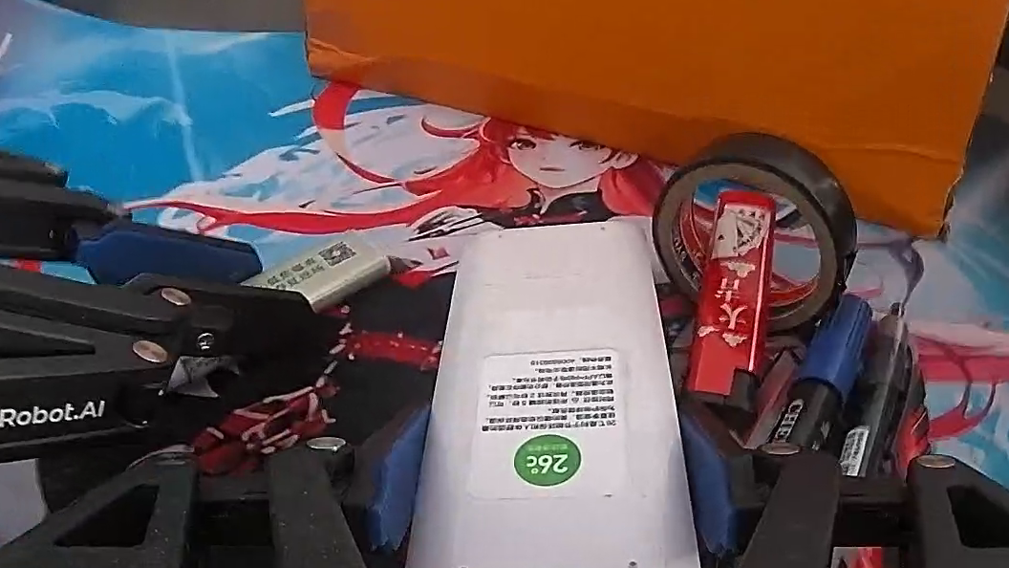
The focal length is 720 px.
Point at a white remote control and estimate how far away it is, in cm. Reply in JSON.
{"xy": [554, 405], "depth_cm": 12.2}
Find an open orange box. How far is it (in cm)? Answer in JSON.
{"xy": [643, 32], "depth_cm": 24.3}
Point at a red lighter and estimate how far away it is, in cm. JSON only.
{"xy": [731, 305], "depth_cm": 18.7}
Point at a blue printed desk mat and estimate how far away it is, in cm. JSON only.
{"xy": [127, 127], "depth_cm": 29.6}
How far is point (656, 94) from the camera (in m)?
0.26
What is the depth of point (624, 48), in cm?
25.0
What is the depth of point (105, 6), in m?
0.46
